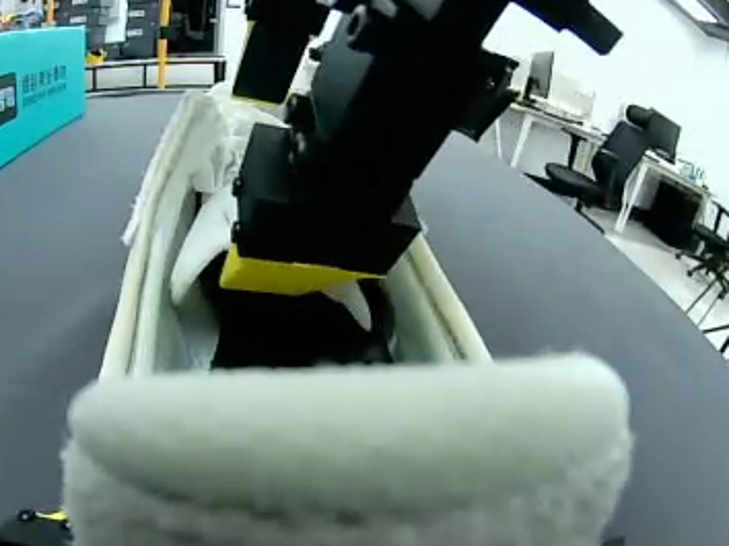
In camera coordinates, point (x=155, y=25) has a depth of 211.9 cm.
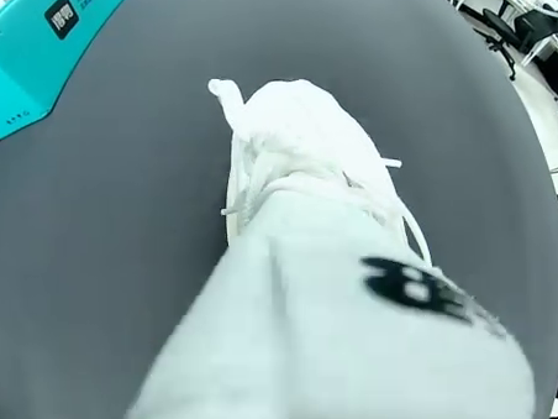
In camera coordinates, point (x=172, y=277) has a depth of 16.4 cm.
